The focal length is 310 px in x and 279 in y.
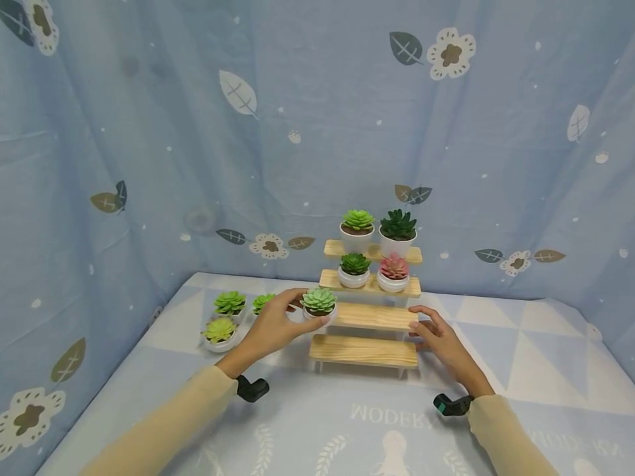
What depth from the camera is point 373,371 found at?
1.975 ft

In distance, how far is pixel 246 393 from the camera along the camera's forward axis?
480 millimetres

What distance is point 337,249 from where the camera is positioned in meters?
0.639

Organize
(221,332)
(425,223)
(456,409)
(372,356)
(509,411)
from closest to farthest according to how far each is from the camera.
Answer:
1. (509,411)
2. (456,409)
3. (372,356)
4. (221,332)
5. (425,223)

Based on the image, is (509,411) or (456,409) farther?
(456,409)

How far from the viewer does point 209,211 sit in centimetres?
72.4

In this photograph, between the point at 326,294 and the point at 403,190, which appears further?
the point at 403,190

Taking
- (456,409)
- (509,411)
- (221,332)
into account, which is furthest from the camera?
(221,332)

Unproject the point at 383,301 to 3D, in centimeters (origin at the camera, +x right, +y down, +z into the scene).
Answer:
(16.5, 17.7, 76.6)

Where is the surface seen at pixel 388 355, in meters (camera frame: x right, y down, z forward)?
(0.132, 0.242, 0.567)

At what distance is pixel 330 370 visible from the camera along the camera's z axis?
605mm

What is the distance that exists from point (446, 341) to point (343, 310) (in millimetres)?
204

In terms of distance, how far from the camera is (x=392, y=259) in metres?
0.575

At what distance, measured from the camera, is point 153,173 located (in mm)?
648

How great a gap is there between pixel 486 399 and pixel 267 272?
57.3 cm

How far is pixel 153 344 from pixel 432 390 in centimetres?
55.8

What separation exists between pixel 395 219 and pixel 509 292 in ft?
1.600

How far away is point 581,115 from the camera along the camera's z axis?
520 millimetres

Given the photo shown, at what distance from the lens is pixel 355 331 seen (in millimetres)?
685

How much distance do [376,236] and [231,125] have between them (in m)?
0.354

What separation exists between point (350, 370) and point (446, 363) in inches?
7.30

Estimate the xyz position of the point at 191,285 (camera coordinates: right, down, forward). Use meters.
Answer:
(-0.306, 0.129, 0.810)

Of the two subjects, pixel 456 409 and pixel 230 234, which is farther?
pixel 230 234
